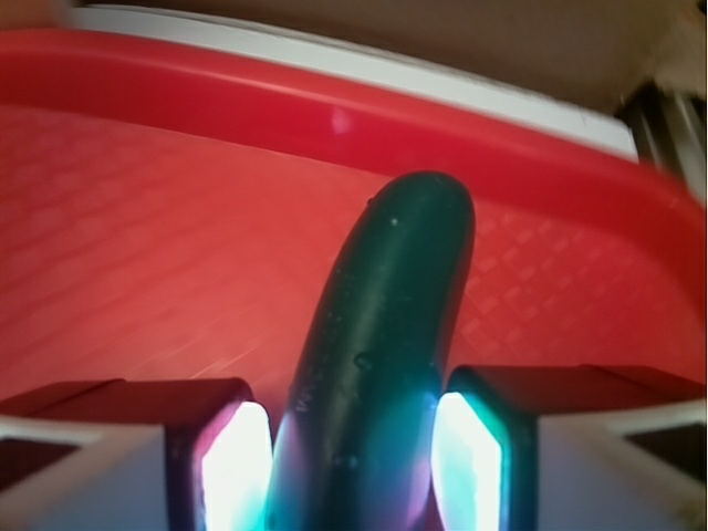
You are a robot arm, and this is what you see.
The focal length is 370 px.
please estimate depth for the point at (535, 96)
0.152 metres.
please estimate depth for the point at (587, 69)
0.141 metres.
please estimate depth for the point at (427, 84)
0.143 metres.
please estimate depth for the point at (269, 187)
0.105 metres.
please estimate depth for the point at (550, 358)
0.099 metres.
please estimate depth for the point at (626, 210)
0.107 metres.
